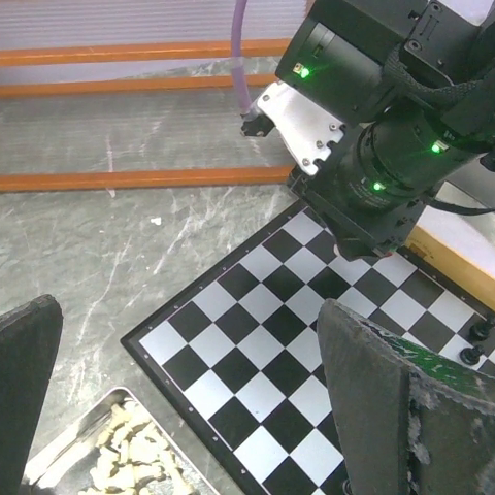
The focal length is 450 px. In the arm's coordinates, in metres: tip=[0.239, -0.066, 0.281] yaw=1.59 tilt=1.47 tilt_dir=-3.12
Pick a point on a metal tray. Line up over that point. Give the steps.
Metal tray: pixel (57, 469)
Spot straight below the gripper: (208, 444)
Gap right in the picture ≈ -0.128 m
Gap up in the picture ≈ -0.019 m
Picture right, in the arm's axes = (cos(yaw), sin(yaw)) = (cos(1.59), sin(1.59)) = (-0.019, 1.000)
Picture up, in the arm's axes = (-sin(yaw), cos(yaw)) = (-1.000, -0.019)
Move = gap right × picture right + gap up × picture up = -0.128 × (-0.019, 1.000) + (-0.019) × (-1.000, -0.019) = (0.021, -0.128) m
New position = tip + move = (0.239, -0.066) + (0.021, -0.128) = (0.260, -0.194) m
Length of the move = √(0.021² + (-0.128)²) = 0.130 m
Lined up before the move (within 0.02 m)? 0.130 ≥ 0.02, so no
